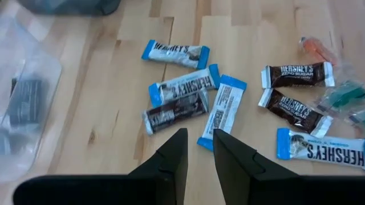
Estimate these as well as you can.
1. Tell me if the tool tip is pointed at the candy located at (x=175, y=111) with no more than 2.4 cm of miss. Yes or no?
no
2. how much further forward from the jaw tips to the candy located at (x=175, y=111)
~4.3 in
